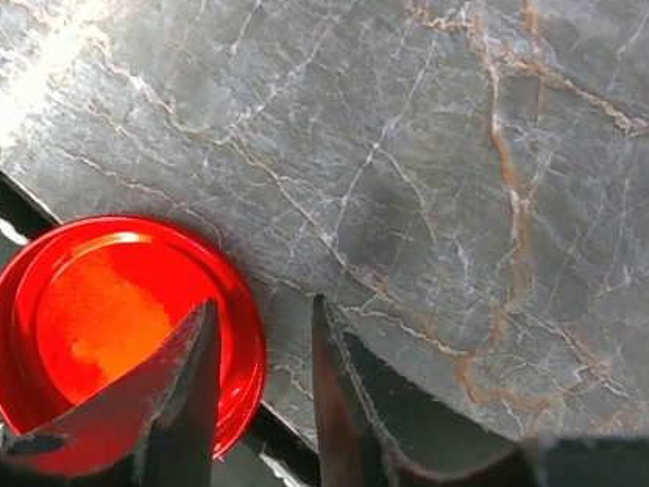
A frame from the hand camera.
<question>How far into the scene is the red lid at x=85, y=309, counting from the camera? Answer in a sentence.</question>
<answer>From where the picture was taken, the red lid at x=85, y=309 is about 157 millimetres away.</answer>
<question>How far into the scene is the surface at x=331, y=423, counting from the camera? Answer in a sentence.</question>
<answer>From where the picture was taken, the surface at x=331, y=423 is about 105 millimetres away.</answer>
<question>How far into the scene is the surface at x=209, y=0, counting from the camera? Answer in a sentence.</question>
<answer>From where the picture was taken, the surface at x=209, y=0 is about 144 millimetres away.</answer>
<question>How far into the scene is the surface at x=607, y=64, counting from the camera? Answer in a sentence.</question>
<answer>From where the picture was taken, the surface at x=607, y=64 is about 149 millimetres away.</answer>
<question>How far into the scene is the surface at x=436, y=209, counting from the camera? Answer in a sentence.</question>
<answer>From where the picture was taken, the surface at x=436, y=209 is about 156 millimetres away.</answer>
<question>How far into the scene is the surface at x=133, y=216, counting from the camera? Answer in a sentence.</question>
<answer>From where the picture was taken, the surface at x=133, y=216 is about 149 millimetres away.</answer>
